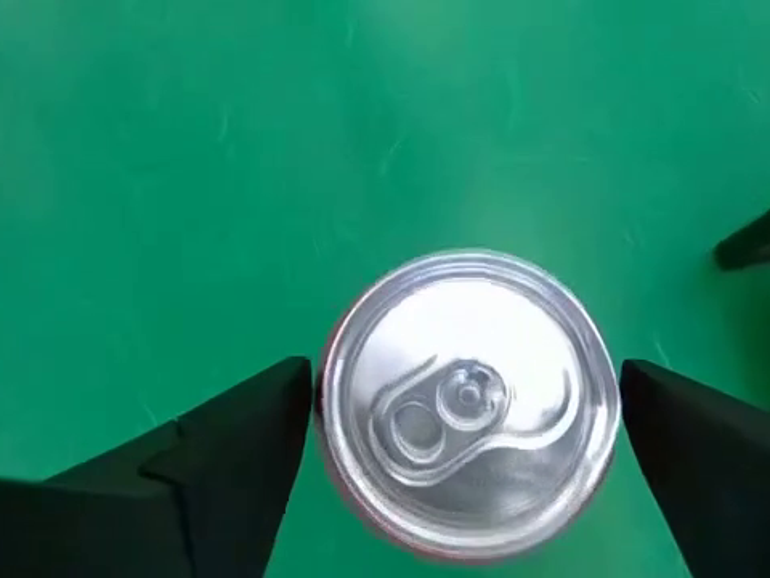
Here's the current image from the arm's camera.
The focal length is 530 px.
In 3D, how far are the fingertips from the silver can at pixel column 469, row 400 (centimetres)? The straight-line distance between the gripper tips and the silver can at pixel column 469, row 400 is 1.2 centimetres.
